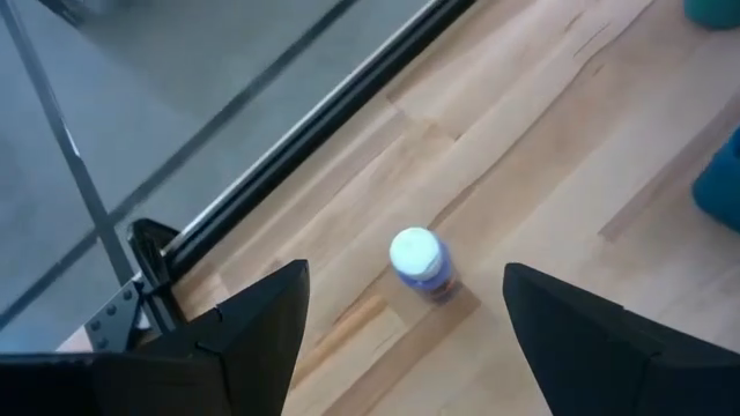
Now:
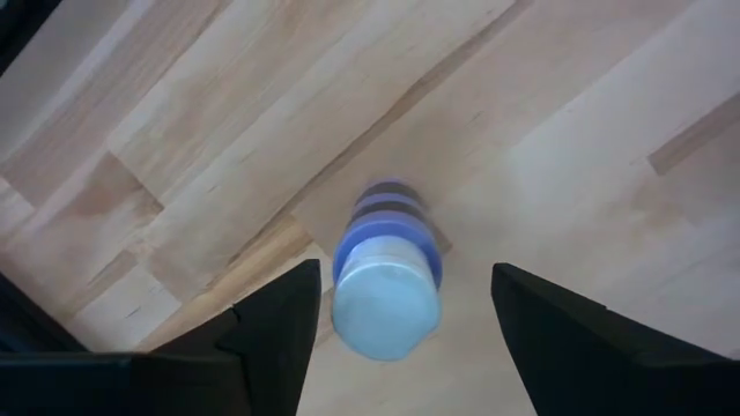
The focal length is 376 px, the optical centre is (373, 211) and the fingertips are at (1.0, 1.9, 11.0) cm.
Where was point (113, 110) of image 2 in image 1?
[285, 234]
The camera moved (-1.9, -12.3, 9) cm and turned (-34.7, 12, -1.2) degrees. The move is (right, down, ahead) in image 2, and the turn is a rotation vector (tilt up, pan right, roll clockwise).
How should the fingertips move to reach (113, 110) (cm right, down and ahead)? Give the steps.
Match in image 1: (285, 234)
Lens distortion: small
Corrected for the turn = (285, 234) rotated by (34.7, -12, 1.2) degrees = (171, -31)
Parallax in y = -31 - 110 = -141 px
Pixels from centre = -31 - 211 = -242 px
Depth = (focal length * move down - pixels from centre * move ahead) / parallax = (376 * (-12.3) - (-242) * 9) / (-141) = (-4624.8 - (-2178)) / (-141) = -2446.8 / (-141) = 17.4 cm
Right of the camera = (x - centre x) * depth / focal length = (113 - 373) * 17.4 / 376 = -12.0 cm
Down from the camera = (y - centre y) * depth / focal length = (110 - 211) * 17.4 / 376 = -4.7 cm
From the fingertips = (right, down, depth) - fingertips = (-12.0, -4.7, 17.4) - (1.0, 1.9, 11.0) = (-13.0, -6.6, 6.4) cm
Would closing now pinch that exact spot? no
